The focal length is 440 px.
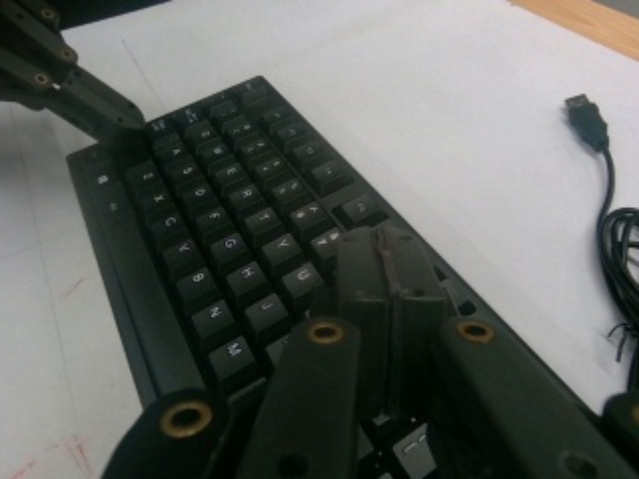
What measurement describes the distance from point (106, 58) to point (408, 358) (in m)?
0.36

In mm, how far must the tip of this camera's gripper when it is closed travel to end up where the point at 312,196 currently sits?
100

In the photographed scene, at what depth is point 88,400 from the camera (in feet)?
0.57

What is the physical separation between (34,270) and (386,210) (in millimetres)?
175

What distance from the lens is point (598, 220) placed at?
20.5 centimetres

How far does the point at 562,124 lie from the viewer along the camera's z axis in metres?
0.26

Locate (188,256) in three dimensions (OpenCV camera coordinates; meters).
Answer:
(-0.057, 0.007, 0.191)

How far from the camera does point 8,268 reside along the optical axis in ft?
0.72

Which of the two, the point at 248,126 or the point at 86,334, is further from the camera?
the point at 248,126

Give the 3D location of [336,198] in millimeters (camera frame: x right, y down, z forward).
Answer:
(8, -19, 206)

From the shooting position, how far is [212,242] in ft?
0.65

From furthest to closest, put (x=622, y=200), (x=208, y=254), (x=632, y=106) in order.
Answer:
(x=632, y=106), (x=622, y=200), (x=208, y=254)

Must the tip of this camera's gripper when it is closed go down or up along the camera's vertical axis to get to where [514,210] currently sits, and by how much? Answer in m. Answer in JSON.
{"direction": "up", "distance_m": 0.021}

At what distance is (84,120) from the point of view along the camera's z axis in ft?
0.70

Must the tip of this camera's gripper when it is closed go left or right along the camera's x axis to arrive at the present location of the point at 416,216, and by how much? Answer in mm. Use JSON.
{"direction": "right", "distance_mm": 37}

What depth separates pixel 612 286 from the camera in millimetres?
183

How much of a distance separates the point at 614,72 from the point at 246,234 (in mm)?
272

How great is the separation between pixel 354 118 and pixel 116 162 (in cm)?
14.1

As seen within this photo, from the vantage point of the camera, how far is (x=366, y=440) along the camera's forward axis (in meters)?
0.14

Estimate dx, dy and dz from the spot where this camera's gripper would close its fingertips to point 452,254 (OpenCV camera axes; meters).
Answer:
(0.050, 0.001, 0.092)

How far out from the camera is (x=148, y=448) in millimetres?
52

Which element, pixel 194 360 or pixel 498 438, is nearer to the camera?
pixel 498 438

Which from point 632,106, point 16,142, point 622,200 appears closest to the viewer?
point 622,200

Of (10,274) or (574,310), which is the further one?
(10,274)

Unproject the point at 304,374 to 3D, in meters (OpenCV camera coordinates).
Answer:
(-0.002, 0.019, 0.062)

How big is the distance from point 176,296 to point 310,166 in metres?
0.09

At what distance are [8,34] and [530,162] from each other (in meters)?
0.27
